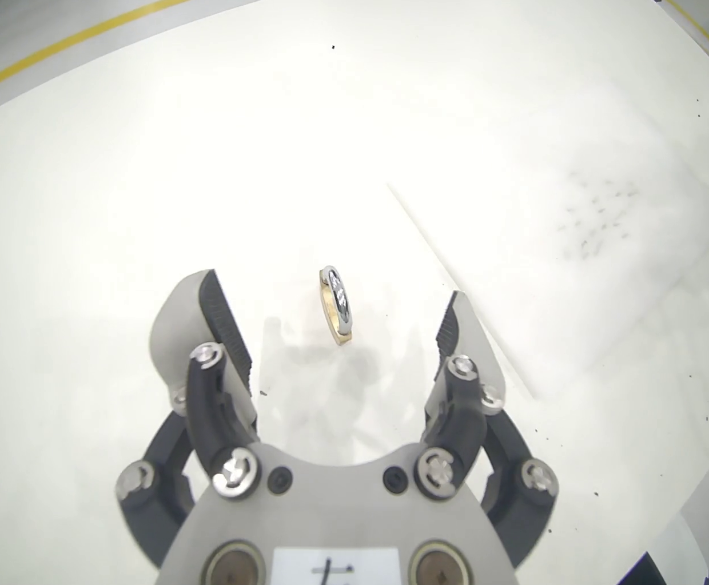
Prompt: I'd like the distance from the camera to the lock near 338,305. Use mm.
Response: Depth: 130 mm.

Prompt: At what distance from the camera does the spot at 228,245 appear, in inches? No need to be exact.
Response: Roughly 8 in from the viewpoint.

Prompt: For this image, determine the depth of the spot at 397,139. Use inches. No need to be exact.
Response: Estimated at 9 in.

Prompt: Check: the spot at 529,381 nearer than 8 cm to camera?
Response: no

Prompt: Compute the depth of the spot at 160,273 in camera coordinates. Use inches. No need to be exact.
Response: Roughly 7 in.

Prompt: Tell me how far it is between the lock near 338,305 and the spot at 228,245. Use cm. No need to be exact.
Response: Around 11 cm, point to point.

